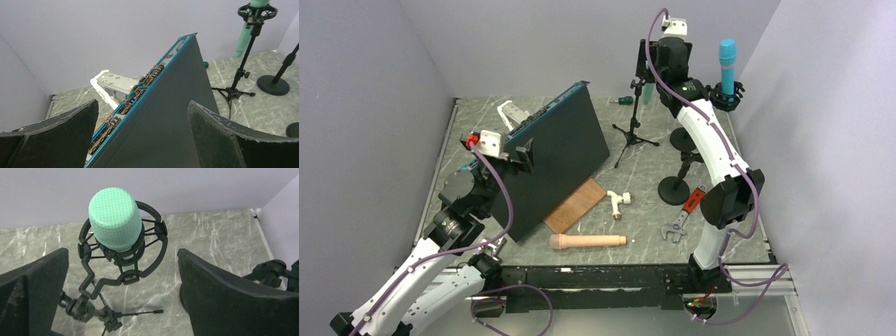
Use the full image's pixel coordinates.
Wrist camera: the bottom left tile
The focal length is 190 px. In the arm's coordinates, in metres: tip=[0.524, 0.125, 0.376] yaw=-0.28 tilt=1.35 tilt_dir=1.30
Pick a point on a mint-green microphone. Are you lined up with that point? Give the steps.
Mint-green microphone: pixel (115, 217)
Going straight down, the gripper lands at: (128, 271)
Offset right in the image ≈ -0.003 m
Offset up in the image ≈ 0.021 m
Image right, in the arm's axes = (cos(yaw), sin(yaw)) = (cos(-0.28), sin(-0.28)) = (0.961, -0.276)
Image up, in the arm's axes = (-sin(yaw), cos(yaw)) = (0.276, 0.961)
Move = offset right * image right + offset up * image up = -0.003 * (0.961, -0.276) + 0.021 * (0.276, 0.961) = (0.003, 0.021) m
Goal = tip + move = (0.524, 0.125) + (0.003, 0.021) = (0.527, 0.146) m
Distance to move = sqrt(0.003^2 + 0.021^2) = 0.021 m
Lined up (within 0.02 m)? 0.021 >= 0.02, so no
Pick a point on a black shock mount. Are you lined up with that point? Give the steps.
Black shock mount: pixel (133, 256)
Going straight down, the gripper lands at: (128, 271)
Offset right in the image ≈ 0.005 m
Offset up in the image ≈ 0.014 m
Image right, in the arm's axes = (cos(yaw), sin(yaw)) = (cos(-0.28), sin(-0.28)) = (0.961, -0.276)
Image up, in the arm's axes = (-sin(yaw), cos(yaw)) = (0.276, 0.961)
Move = offset right * image right + offset up * image up = 0.005 * (0.961, -0.276) + 0.014 * (0.276, 0.961) = (0.009, 0.012) m
Goal = tip + move = (0.524, 0.125) + (0.009, 0.012) = (0.533, 0.137) m
Distance to move = sqrt(0.009^2 + 0.012^2) = 0.015 m
Lined up (within 0.02 m)? 0.015 < 0.02, so yes
